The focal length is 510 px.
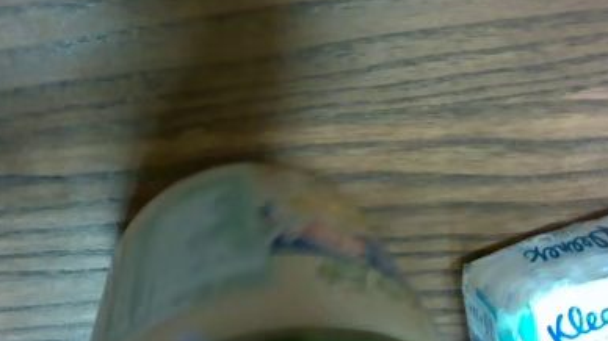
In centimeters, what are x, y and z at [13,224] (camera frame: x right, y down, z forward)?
(-6.9, 1.3, 11.4)

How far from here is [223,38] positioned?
0.356 ft

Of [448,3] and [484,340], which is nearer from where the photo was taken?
[448,3]

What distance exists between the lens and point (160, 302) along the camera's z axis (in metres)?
0.080

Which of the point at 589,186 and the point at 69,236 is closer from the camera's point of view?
the point at 69,236

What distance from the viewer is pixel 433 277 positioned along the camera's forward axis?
14.5cm

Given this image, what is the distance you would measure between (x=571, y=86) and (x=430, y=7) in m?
0.043

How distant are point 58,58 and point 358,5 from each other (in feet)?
0.212

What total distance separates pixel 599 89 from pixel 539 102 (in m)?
0.016

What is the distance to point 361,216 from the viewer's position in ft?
0.426

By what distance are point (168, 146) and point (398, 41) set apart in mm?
57

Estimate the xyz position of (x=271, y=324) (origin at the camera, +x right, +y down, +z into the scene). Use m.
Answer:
(-0.005, 0.022, 0.070)

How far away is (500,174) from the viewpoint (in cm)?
13.6

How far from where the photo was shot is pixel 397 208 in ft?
0.439

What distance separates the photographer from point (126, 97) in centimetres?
10.9

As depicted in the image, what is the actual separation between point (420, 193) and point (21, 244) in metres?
0.100

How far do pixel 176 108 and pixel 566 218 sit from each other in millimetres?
109

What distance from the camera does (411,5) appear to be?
0.114 meters

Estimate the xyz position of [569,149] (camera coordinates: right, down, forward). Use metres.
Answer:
(0.068, -0.005, 0.137)

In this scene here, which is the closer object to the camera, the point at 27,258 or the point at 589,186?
the point at 27,258

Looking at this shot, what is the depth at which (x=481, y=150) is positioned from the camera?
0.132 meters
